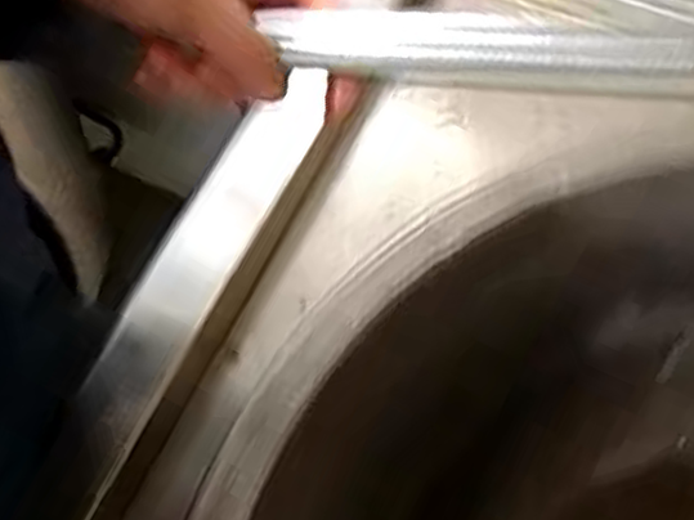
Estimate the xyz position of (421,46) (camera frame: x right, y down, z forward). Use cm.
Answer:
(2.8, -8.1, 34.2)

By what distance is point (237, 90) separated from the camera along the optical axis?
34.8 centimetres

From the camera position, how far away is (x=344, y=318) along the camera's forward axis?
57.0cm

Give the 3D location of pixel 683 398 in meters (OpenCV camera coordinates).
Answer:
(0.235, 0.095, 0.684)

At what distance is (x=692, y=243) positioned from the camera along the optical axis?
0.65 meters

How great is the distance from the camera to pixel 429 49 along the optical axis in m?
0.34

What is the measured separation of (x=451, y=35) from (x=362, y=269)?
0.808 feet

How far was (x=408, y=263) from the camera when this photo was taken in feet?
1.92

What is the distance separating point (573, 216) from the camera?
0.62 m

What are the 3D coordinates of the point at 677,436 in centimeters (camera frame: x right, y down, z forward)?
(23.2, 12.2, 68.7)

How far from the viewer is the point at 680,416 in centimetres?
68.6

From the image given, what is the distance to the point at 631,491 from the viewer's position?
682 millimetres

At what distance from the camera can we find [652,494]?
2.251ft
